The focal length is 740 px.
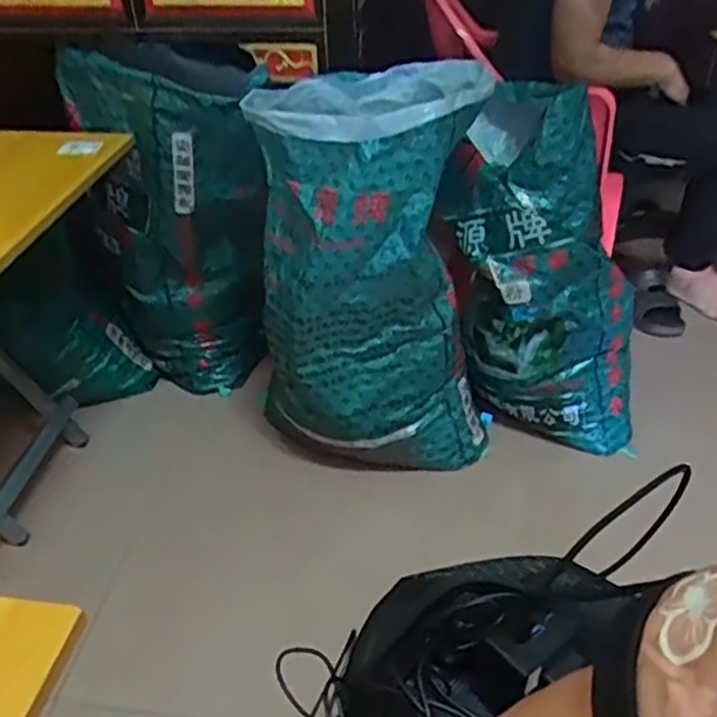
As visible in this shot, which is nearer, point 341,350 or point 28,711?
point 28,711

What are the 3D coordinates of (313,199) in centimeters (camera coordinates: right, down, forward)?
(-5.7, -20.2, 94.3)

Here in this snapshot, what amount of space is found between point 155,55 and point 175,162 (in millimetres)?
150

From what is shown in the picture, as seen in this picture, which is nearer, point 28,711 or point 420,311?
point 28,711

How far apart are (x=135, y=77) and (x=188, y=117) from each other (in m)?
0.085

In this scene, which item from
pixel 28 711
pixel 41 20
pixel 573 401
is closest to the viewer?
pixel 28 711

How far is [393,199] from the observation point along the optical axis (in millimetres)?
901

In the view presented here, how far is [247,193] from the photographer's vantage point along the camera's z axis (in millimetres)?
1106

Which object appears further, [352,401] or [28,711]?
[352,401]

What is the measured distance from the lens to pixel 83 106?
108.5cm

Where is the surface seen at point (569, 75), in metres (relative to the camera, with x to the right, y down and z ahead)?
(0.382, -0.511, 1.337)

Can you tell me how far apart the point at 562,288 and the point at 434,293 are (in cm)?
19.2

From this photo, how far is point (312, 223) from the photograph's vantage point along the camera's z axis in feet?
3.081

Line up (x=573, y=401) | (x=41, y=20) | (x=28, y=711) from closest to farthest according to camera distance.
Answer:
(x=28, y=711) → (x=41, y=20) → (x=573, y=401)

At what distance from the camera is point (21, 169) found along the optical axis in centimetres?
107.8

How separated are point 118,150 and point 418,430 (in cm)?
60.6

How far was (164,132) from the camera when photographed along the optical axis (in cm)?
105.2

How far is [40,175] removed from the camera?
108.0 centimetres

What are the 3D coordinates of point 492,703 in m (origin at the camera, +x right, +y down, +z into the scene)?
(0.110, 0.282, 0.606)

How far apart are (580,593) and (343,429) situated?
1.860 feet

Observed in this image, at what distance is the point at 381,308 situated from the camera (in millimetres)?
1029

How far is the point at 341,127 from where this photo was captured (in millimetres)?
852

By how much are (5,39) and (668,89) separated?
1027mm
